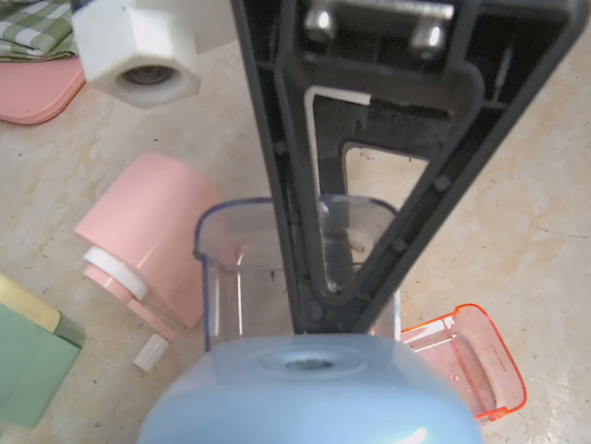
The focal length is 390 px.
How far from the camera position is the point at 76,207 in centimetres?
30.4

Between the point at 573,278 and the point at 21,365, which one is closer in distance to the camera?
the point at 21,365

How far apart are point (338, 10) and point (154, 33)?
6.2 centimetres

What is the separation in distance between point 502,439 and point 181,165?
216 mm

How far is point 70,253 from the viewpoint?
279 millimetres

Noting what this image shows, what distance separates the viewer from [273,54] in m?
0.082

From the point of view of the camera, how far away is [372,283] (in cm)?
9.0

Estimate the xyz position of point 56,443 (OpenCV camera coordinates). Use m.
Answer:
(-0.136, 0.118, 0.203)

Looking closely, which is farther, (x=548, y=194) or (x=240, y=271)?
(x=548, y=194)

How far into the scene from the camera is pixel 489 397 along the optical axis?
0.656 feet

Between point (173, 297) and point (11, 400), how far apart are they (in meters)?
0.097

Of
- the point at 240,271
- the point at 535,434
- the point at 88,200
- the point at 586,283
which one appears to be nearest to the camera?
the point at 240,271

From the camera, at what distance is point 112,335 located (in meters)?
0.238

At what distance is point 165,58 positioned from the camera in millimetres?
117

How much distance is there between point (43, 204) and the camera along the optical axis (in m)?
0.309

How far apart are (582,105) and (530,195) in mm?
103

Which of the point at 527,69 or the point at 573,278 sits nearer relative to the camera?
the point at 527,69

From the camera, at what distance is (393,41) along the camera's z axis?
7.8 centimetres

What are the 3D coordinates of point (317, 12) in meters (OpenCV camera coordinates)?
(0.004, -0.034, 0.076)

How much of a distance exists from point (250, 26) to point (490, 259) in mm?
225

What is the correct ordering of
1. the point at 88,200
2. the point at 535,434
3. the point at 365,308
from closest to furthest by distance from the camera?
the point at 365,308 < the point at 535,434 < the point at 88,200

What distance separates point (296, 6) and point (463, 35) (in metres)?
0.029

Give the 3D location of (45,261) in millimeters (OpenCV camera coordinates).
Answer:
(-181, 29, 277)
